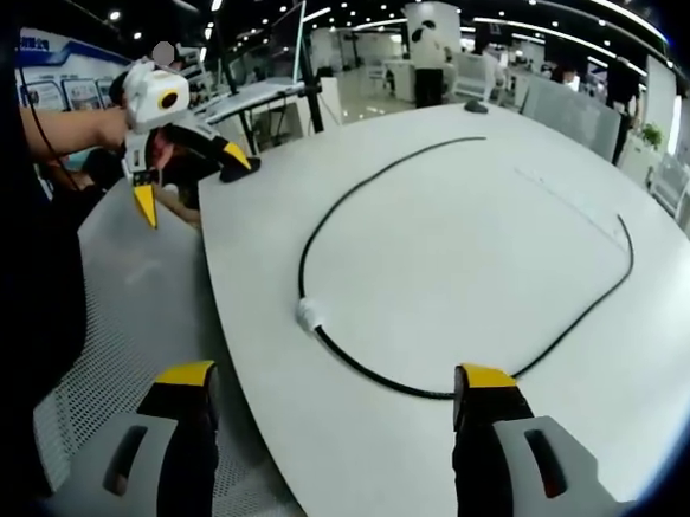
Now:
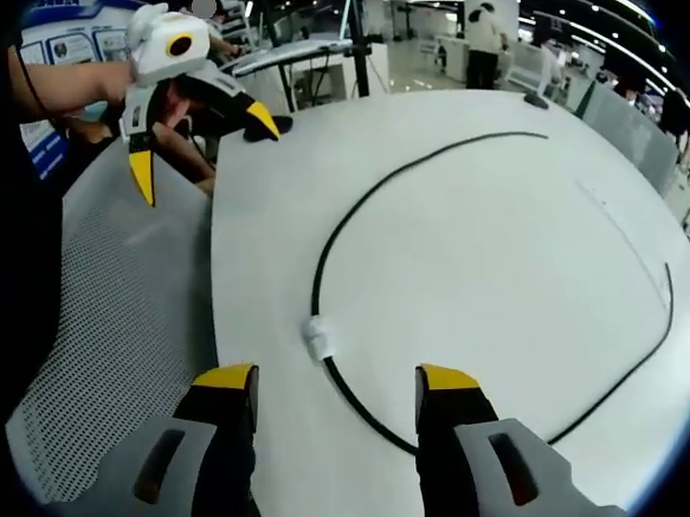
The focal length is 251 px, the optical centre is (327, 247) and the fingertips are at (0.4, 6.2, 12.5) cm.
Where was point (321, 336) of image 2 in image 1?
[309, 311]
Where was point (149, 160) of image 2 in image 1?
[151, 191]
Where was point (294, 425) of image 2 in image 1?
[298, 384]
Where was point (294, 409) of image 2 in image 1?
[296, 372]
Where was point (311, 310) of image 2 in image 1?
[299, 294]
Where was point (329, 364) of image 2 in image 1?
[320, 332]
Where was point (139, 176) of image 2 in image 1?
[143, 204]
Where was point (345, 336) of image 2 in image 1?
[328, 310]
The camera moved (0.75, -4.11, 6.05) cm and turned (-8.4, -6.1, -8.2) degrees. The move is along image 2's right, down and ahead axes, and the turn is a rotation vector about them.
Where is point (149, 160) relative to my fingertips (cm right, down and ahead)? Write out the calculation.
Same point in image 1: (151, 191)
Lens distortion: too large to triangulate
Estimated depth ≈ 16.1 cm
Right of the camera ≈ -14.8 cm
Down from the camera ≈ -7.3 cm
From the fingertips = (right, down, depth) - fingertips = (-14.8, -7.3, 16.1) - (0.4, 6.2, 12.5) = (-15.2, -13.5, 3.6) cm
If I closed now, would that point be between the fingertips? no
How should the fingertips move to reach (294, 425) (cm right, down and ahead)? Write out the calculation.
Same point in image 1: (298, 384)
Lens distortion: too large to triangulate
Estimated depth ≈ 14.5 cm
Right of the camera ≈ -2.4 cm
Down from the camera ≈ 12.7 cm
From the fingertips = (right, down, depth) - fingertips = (-2.4, 12.7, 14.5) - (0.4, 6.2, 12.5) = (-2.8, 6.5, 2.0) cm
If I closed now, would that point be between the fingertips? no
